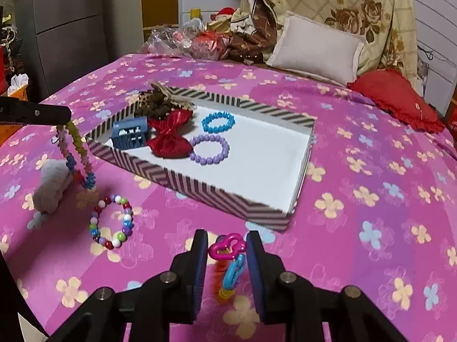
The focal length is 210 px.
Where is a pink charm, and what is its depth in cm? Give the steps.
Location: (238, 247)
Endpoints: (222, 240), (234, 259)
Size in the image = sqrt((234 - 222)^2 + (259 - 240)^2) = 22 px
Real size ≈ 1.4 cm
Distance = focal length * real size / size in the image = 210 * 1.4 / 22 = 13.4 cm
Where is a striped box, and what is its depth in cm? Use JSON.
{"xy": [261, 214], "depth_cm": 21.7}
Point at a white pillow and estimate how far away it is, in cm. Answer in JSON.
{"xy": [312, 49], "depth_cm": 76.7}
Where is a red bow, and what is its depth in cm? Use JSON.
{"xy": [168, 145], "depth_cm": 31.0}
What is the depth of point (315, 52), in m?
0.76
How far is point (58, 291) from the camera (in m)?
0.16
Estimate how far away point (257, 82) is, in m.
0.56
